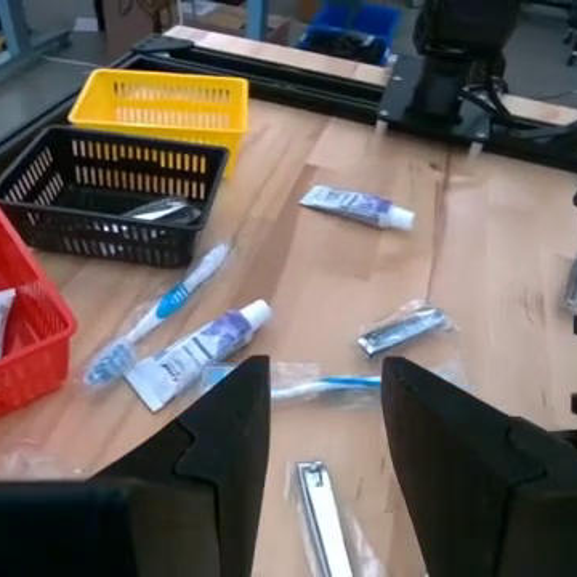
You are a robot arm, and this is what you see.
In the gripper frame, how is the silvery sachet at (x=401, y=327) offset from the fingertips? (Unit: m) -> 0.073m to the right; 0.092m down; 0.239m forward
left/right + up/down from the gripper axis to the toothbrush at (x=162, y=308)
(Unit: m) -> 0.092m to the left; 0.075m down
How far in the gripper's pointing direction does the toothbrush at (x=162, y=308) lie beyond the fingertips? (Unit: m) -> About 0.232m
